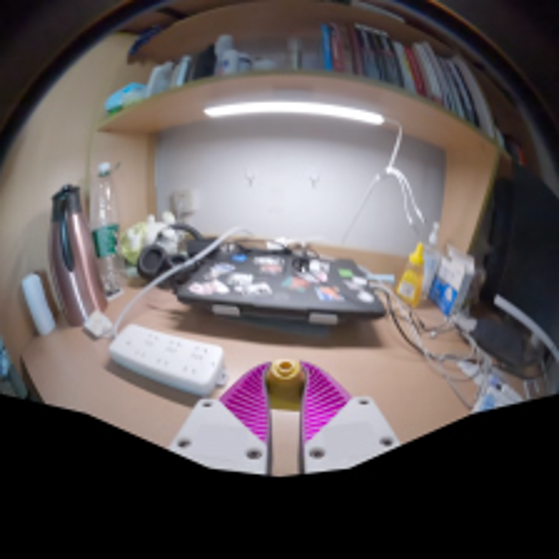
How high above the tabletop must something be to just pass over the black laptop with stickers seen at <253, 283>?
2.9 inches
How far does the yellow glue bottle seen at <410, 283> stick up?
5.1 inches
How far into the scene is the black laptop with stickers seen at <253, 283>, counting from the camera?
15.5 inches
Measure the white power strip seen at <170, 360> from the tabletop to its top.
1.2 inches
